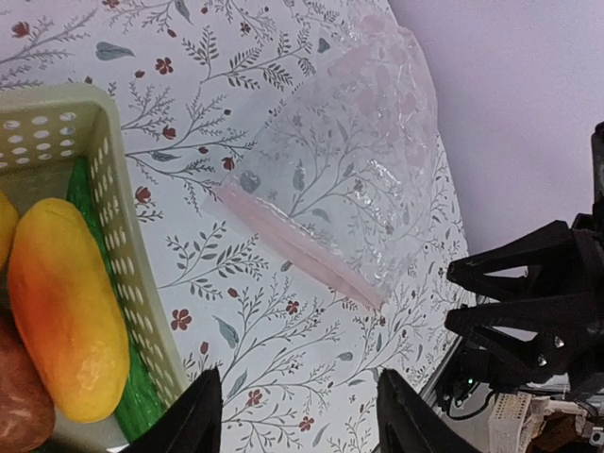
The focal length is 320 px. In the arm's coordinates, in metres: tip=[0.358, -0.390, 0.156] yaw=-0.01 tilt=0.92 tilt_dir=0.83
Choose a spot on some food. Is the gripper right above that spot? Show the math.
Food: pixel (66, 310)
Going straight down, the gripper lands at: (160, 326)
Offset right in the picture ≈ -0.066 m
Offset up in the picture ≈ 0.016 m
Picture right, in the arm's axes = (cos(yaw), sin(yaw)) = (cos(-0.01), sin(-0.01)) = (1.000, -0.010)
Picture up, in the arm's axes = (-sin(yaw), cos(yaw)) = (0.010, 1.000)
Move = offset right × picture right + offset up × picture up = -0.066 × (1.000, -0.010) + 0.016 × (0.010, 1.000) = (-0.066, 0.017) m
Target = tip + move = (0.358, -0.390) + (-0.066, 0.017) = (0.292, -0.373) m
Distance to move = √((-0.066)² + 0.017²) = 0.068 m
Lined up (within 0.02 m)? 0.068 ≥ 0.02, so no
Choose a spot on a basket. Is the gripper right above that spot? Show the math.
Basket: pixel (51, 125)
Going straight down, the gripper lands at: (160, 326)
Offset right in the picture ≈ -0.086 m
Offset up in the picture ≈ 0.103 m
Picture right, in the arm's axes = (cos(yaw), sin(yaw)) = (cos(-0.01), sin(-0.01)) = (1.000, -0.010)
Picture up, in the arm's axes = (-sin(yaw), cos(yaw)) = (0.010, 1.000)
Move = offset right × picture right + offset up × picture up = -0.086 × (1.000, -0.010) + 0.103 × (0.010, 1.000) = (-0.085, 0.104) m
Target = tip + move = (0.358, -0.390) + (-0.085, 0.104) = (0.273, -0.286) m
Distance to move = √((-0.085)² + 0.104²) = 0.134 m
Lined up (within 0.02 m)? 0.134 ≥ 0.02, so no
